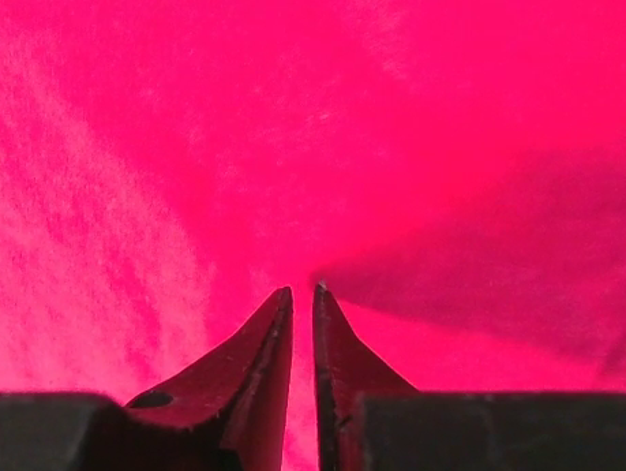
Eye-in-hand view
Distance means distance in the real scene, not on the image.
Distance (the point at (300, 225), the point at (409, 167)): 3.6 cm.
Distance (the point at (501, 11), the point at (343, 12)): 3.2 cm.
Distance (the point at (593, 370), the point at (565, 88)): 8.2 cm.
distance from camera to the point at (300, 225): 14.8 cm.
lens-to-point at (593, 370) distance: 14.7 cm.
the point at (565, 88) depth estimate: 10.9 cm.
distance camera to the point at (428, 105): 11.9 cm.
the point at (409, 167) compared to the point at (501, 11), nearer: The point at (501, 11).
